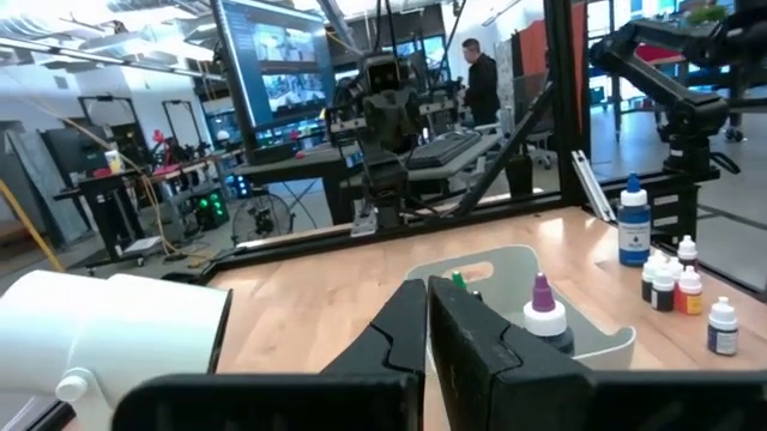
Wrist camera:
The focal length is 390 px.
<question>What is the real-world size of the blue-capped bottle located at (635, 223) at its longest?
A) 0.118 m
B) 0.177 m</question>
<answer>A) 0.118 m</answer>
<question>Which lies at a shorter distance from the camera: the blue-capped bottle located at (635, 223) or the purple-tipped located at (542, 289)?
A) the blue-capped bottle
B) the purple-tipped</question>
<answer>B) the purple-tipped</answer>
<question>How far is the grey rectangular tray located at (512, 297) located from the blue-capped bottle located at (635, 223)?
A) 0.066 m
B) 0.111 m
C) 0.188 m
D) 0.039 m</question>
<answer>C) 0.188 m</answer>
